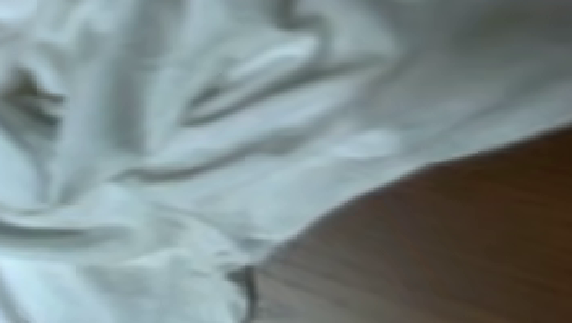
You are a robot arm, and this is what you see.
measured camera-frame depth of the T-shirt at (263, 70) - 24.0 cm
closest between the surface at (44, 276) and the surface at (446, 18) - The surface at (446, 18)
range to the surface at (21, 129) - 25.1 cm
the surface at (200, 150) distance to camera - 24.8 cm
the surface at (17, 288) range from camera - 27.1 cm
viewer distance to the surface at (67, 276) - 26.7 cm
